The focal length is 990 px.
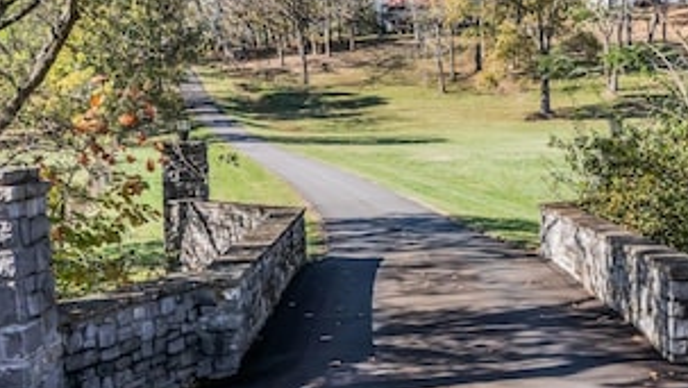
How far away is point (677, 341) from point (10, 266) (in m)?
5.75

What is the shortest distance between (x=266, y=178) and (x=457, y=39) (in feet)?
131

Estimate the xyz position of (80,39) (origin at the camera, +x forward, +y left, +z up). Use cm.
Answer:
(1394, 347, 206)

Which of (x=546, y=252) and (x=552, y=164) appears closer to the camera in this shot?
(x=546, y=252)

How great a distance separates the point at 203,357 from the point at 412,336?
2322mm

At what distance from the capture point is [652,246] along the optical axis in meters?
10.6

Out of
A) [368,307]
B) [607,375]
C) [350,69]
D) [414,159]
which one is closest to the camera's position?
[607,375]

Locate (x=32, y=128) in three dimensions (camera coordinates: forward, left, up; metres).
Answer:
(11.72, 3.44, 0.73)

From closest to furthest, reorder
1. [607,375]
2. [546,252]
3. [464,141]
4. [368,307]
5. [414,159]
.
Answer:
[607,375] < [368,307] < [546,252] < [414,159] < [464,141]

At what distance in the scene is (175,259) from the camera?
1834cm

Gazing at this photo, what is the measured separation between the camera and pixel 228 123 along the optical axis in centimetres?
5073

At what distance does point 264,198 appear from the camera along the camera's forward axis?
82.9 ft

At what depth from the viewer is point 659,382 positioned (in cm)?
826

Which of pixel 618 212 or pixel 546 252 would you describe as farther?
pixel 546 252

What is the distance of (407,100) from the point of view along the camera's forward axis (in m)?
57.9

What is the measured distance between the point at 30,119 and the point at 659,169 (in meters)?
7.79

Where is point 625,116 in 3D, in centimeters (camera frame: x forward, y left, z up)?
(1475, -431, 119)

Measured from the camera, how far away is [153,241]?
22.5m

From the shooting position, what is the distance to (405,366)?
9261mm

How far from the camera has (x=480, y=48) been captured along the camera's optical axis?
62744 mm

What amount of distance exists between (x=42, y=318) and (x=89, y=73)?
22.3 feet

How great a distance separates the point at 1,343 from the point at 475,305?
6625 mm

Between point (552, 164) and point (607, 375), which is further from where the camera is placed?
point (552, 164)
